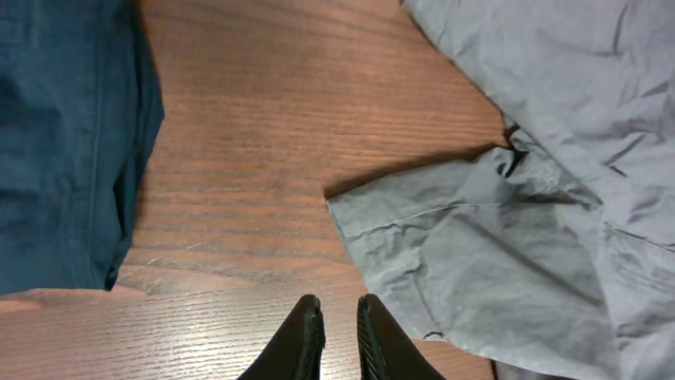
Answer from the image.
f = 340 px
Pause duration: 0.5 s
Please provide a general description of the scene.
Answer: The photo looks down on a brown surface with visible wood grain. A dark blue fabric item lies at the left, and crumpled grey fabric lies at the right. The black tips of a gripper are visible at the bottom edge.
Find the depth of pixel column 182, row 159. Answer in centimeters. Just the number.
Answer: 24.4
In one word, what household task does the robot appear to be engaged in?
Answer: Laundry
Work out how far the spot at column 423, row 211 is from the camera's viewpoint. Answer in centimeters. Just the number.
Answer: 27.9
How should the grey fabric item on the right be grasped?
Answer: Pinch it gently near an edge or corner and lift it slowly so that it does not bunch up.
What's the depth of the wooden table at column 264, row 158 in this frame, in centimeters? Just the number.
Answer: 26.0
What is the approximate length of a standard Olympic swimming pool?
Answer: A standard Olympic swimming pool is 50 metres long.
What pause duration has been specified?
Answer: The specified pause duration is 0.5 seconds.
